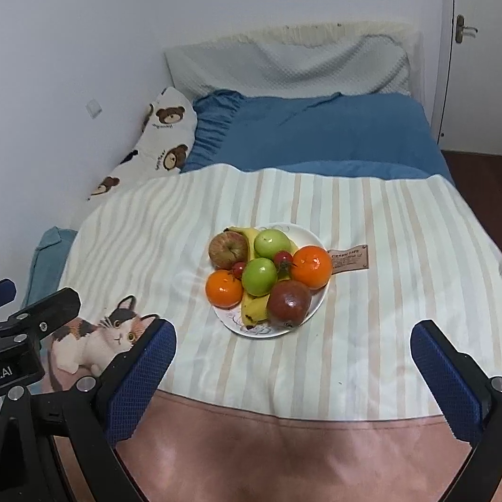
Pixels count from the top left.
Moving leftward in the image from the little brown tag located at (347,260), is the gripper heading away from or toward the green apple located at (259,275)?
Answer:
toward
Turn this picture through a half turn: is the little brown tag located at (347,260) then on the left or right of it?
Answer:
left
